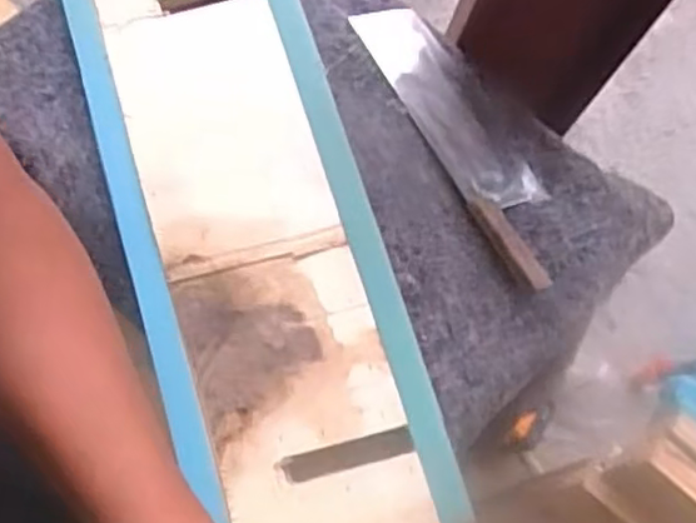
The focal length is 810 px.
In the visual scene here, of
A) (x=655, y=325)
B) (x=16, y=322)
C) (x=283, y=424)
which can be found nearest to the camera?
(x=16, y=322)

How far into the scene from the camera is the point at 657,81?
1.83 meters

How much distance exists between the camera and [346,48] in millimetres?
1004

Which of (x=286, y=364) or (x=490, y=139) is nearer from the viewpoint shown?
(x=286, y=364)

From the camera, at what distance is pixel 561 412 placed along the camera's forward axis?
155.3 centimetres

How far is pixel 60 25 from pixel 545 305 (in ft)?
2.17

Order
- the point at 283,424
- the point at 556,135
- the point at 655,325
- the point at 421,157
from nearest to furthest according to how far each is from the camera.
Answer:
the point at 283,424 → the point at 421,157 → the point at 556,135 → the point at 655,325

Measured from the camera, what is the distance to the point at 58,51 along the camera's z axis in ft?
3.14

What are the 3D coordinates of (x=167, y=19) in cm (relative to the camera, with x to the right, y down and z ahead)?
(-21.7, -29.1, 96.4)

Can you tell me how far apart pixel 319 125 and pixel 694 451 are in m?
0.51

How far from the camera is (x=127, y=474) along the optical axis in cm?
29.8

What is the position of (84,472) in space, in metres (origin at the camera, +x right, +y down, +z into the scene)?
(-0.100, 0.081, 0.298)

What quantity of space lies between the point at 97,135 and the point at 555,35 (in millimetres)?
551

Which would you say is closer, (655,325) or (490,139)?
(490,139)

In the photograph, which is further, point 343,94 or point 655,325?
point 655,325

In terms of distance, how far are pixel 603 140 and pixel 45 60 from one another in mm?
1198

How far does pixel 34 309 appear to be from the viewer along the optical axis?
0.33 metres

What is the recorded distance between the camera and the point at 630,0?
94.5 cm

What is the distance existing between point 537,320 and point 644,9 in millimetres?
359

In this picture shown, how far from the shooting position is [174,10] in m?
0.96

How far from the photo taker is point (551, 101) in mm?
1067

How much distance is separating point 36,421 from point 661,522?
27.35 inches

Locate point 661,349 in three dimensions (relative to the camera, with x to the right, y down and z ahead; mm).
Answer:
(575, 166, 1607)
